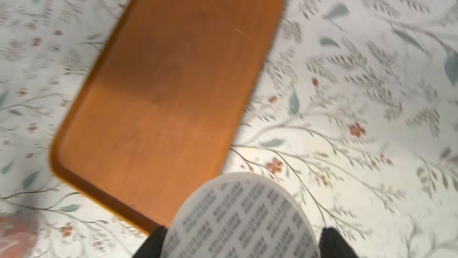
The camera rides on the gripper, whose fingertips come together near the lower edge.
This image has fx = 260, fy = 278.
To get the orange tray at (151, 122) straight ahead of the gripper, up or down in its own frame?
The gripper should go down.
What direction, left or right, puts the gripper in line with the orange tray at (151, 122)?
Left, judging by the image.
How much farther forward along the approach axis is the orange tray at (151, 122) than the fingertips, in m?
Roughly 0.206 meters.
